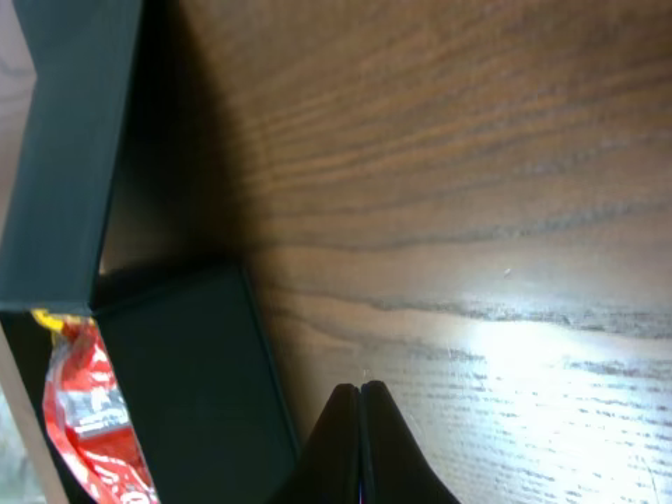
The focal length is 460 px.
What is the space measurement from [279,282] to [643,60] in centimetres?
17.6

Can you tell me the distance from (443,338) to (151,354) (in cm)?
13.1

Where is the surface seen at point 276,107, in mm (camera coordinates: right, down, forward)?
(-26, -64, 202)

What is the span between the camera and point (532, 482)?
0.169 meters

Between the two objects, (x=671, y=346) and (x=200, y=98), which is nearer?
(x=671, y=346)

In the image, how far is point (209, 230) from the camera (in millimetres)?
265

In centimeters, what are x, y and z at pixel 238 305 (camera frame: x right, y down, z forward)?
(-5.1, 2.8, 24.2)

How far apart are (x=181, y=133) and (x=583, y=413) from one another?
0.766ft

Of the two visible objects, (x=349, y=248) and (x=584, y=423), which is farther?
(x=349, y=248)

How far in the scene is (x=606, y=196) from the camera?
0.126 m

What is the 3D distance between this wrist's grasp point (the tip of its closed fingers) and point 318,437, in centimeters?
2.7

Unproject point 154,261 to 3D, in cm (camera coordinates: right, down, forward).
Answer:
(-12.5, 0.6, 31.9)

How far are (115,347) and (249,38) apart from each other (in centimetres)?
14.7

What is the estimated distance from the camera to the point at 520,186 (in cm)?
14.2

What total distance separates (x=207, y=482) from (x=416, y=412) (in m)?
0.108

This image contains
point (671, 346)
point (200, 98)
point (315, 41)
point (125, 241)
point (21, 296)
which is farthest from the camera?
point (125, 241)

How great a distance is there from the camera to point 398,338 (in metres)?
0.193

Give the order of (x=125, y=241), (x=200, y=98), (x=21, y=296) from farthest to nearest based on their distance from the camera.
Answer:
(x=125, y=241) → (x=21, y=296) → (x=200, y=98)

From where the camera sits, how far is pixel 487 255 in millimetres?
155

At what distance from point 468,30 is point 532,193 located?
0.180 ft

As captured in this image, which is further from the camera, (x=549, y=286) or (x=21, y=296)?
(x=21, y=296)

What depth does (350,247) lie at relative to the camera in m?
0.197

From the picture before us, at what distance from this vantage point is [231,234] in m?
0.252

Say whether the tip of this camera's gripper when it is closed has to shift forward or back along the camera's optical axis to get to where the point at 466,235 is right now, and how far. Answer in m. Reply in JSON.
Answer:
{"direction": "forward", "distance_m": 0.064}

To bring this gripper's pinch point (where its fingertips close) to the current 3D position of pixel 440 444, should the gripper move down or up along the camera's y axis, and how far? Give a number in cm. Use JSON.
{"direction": "down", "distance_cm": 4.9}

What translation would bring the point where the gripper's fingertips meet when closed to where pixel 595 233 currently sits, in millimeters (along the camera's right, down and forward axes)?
(73, -40, 36)

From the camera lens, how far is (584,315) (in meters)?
0.139
